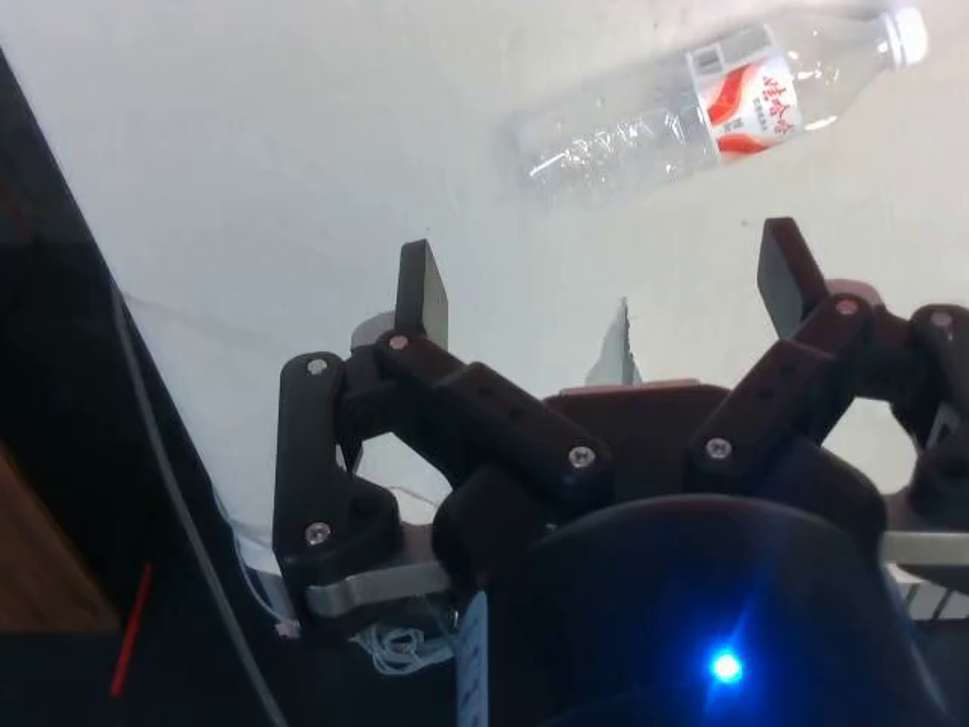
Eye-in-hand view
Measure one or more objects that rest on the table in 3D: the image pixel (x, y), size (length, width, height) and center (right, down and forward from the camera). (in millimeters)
clear plastic bottle: [751, 90], [229, 73, 65], [133, -144, 544] mm

